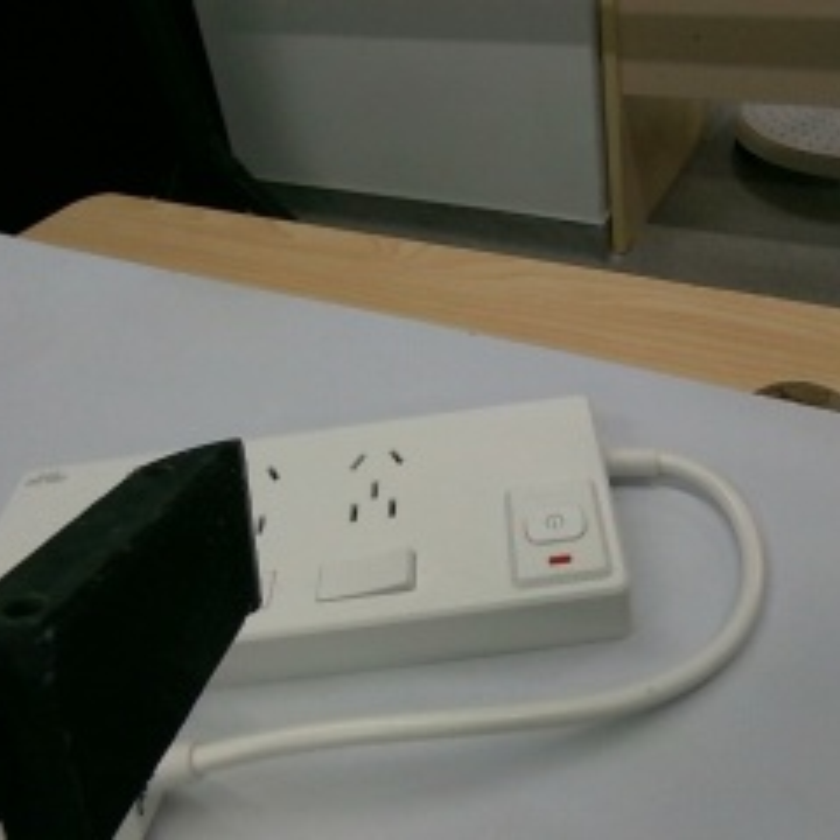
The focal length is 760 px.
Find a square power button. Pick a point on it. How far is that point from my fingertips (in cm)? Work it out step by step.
Where the fingertips would meet: at (583, 463), depth ≈ 11.2 cm
Square power button: at (558, 551), depth ≈ 22.5 cm
Forward = object depth − fingertip depth = 22.5 − 11.2 = 11.3 cm
Right of the fingertips ≈ 0.1 cm
Down from the fingertips ≈ 3.2 cm
Straight-line distance = √(forward² + right² + down²) = √(11.3² + 0.1² + 3.2²) = 11.7 cm
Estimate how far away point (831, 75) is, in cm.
123.1
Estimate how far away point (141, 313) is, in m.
0.407
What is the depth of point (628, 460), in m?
0.271
